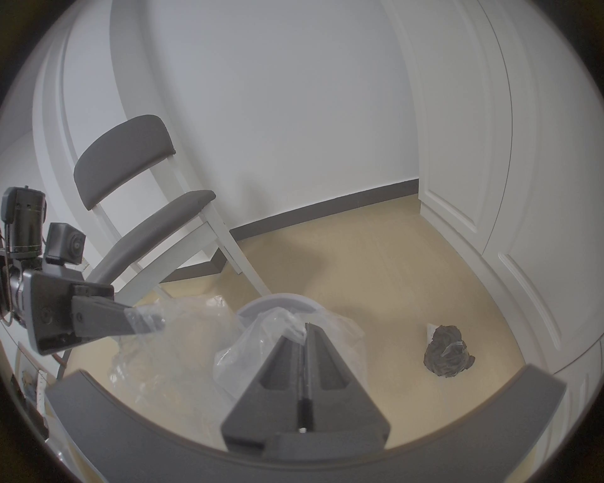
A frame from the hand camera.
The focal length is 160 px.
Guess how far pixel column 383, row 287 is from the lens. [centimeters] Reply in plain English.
Pixel column 383, row 287 is at a depth of 47.5 centimeters.
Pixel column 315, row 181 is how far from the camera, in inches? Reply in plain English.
From the viewpoint of this photo, pixel column 315, row 181 is 31.9 inches away.
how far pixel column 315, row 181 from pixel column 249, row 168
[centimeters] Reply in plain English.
Measured point to point, pixel column 315, row 181 and pixel column 249, row 168 are 34.5 centimeters apart.
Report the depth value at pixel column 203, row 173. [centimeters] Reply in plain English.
The camera is separated from pixel column 203, row 173 by 76.9 centimeters.
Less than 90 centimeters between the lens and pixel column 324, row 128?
Yes.
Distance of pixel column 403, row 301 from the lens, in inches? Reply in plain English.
The distance from the camera to pixel column 403, row 301 is 16.4 inches.
